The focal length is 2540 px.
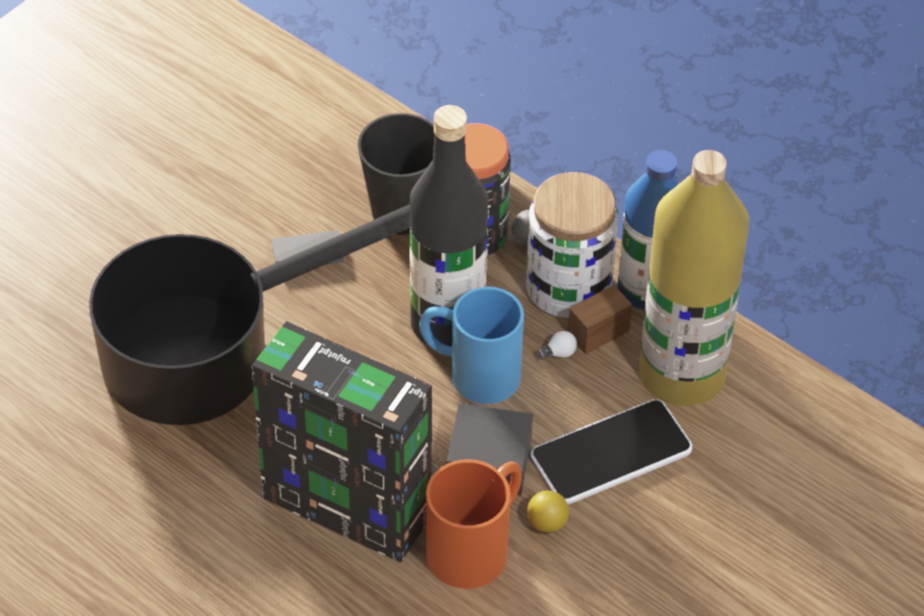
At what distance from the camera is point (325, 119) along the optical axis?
9.074ft

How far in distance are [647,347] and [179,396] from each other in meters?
0.460

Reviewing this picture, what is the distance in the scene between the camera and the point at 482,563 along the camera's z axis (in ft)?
7.735

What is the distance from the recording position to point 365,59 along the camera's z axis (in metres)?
3.697

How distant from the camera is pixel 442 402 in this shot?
99.37 inches

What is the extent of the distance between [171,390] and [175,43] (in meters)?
0.536

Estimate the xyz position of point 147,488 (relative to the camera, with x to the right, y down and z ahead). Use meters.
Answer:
(-0.304, 0.175, 2.454)

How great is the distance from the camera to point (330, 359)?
7.515 feet

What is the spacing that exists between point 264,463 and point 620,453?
35.1cm

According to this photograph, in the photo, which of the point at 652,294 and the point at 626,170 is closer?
the point at 652,294

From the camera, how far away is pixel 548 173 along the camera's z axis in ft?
11.678

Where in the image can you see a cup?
[395,159]

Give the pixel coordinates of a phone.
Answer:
[611, 450]

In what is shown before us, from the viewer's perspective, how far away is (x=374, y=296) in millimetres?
2609

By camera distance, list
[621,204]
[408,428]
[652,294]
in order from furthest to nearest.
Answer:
[621,204]
[652,294]
[408,428]

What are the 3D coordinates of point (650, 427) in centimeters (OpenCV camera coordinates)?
(18.5, 11.8, 249.7)

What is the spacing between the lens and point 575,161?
11.729 ft

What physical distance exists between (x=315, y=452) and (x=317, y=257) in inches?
9.82

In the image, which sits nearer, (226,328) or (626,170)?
(226,328)
